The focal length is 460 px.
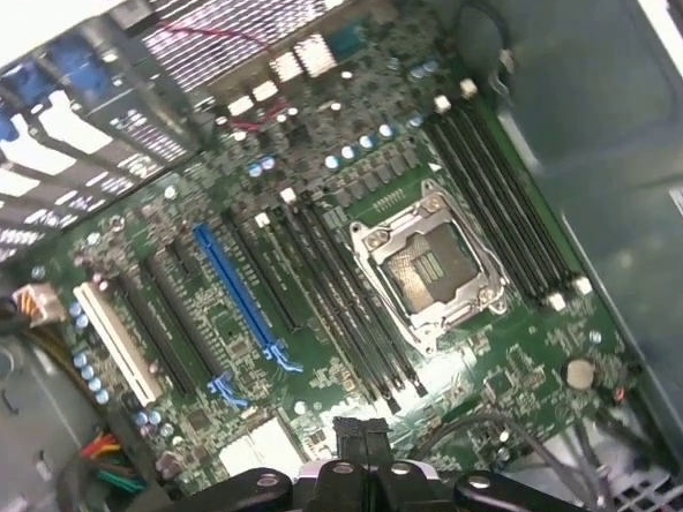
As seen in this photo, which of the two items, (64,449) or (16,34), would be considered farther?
(64,449)

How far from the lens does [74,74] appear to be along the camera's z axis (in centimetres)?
17.9

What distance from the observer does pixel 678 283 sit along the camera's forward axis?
0.232 meters

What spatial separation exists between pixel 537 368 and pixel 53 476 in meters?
0.298

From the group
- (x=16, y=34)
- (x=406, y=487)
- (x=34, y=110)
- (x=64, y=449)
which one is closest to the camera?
(x=406, y=487)

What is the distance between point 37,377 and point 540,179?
0.340 meters

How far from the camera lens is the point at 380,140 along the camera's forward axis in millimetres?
305

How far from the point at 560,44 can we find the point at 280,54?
0.505 ft

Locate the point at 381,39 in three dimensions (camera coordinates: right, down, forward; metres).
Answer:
(0.027, -0.145, 0.306)

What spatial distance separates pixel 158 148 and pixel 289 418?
0.617 ft

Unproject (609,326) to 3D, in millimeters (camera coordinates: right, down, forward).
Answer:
(184, 49, 309)

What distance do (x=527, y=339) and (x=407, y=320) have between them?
3.30 inches

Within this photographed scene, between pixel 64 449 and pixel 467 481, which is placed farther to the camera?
pixel 64 449

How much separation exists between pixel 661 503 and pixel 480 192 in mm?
236

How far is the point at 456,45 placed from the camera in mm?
304

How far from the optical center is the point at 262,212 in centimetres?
30.1

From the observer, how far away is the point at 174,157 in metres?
0.287

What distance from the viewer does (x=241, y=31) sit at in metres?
0.236

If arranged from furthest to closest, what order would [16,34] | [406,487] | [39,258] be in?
[39,258] > [16,34] > [406,487]

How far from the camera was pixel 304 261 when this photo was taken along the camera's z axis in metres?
0.299

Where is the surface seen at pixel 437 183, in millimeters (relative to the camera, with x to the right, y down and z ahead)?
(65, -48, 306)

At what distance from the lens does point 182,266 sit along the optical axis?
0.291m
